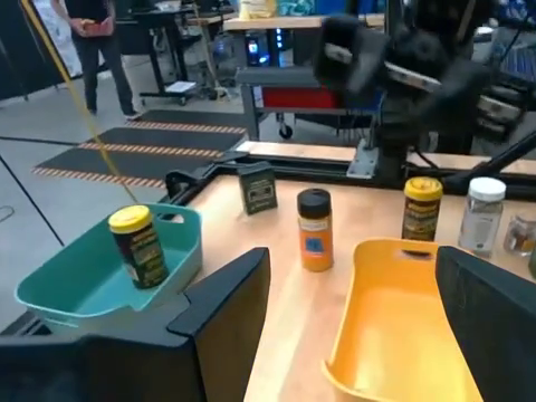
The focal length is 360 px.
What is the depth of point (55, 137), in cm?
330.0
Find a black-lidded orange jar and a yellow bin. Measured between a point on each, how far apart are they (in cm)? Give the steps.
Black-lidded orange jar: pixel (313, 228), depth ≈ 48.2 cm
Yellow bin: pixel (385, 313), depth ≈ 44.1 cm
Gap in the image plane ≈ 13.5 cm
Depth gap = 48.2 − 44.1 = 4.1 cm
Straight-line distance = √(gap in the image plane² + depth gap²) = √(13.5² + 4.1²) = 14.1 cm
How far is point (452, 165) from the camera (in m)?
0.76
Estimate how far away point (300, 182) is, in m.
0.74
